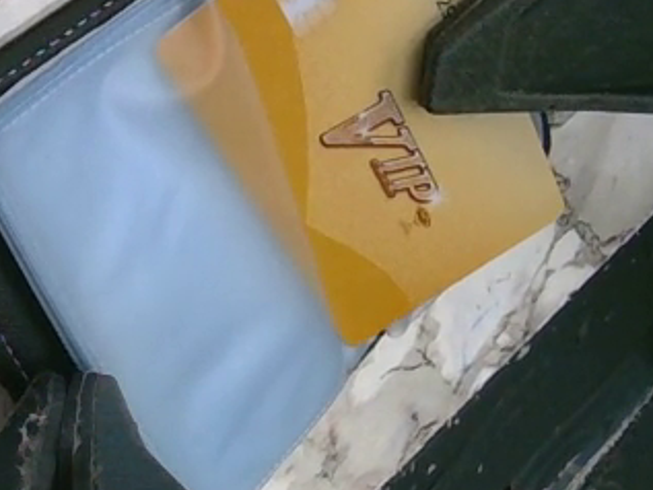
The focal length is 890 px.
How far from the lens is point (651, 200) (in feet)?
1.041

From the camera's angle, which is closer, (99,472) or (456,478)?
(99,472)

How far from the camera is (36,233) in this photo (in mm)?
131

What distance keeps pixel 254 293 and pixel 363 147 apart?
0.034 m

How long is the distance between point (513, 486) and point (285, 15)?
182 millimetres

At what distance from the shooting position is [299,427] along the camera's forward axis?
0.187 m

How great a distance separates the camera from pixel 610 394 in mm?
323

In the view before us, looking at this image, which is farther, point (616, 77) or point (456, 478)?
point (456, 478)

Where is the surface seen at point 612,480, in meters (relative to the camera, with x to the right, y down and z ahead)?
(0.095, 0.081, 0.330)

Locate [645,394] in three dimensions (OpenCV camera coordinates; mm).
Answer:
(107, 52, 340)

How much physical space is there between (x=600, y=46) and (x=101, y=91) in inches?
3.46

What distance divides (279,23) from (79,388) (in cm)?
7.3

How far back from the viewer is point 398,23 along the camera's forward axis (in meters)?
0.169

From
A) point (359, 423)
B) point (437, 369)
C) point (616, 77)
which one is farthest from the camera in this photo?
point (437, 369)

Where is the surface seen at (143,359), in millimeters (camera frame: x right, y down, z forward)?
(-32, 20, 151)

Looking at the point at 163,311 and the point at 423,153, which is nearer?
the point at 163,311

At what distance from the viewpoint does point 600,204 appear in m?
0.291

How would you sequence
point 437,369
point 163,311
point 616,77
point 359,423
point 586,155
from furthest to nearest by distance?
point 586,155 → point 437,369 → point 359,423 → point 616,77 → point 163,311

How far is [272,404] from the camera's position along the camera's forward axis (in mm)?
179

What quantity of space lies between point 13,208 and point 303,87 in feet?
0.199

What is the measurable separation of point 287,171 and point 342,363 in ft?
0.161

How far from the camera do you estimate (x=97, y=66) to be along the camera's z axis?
0.138 m

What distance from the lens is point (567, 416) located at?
30.4 centimetres
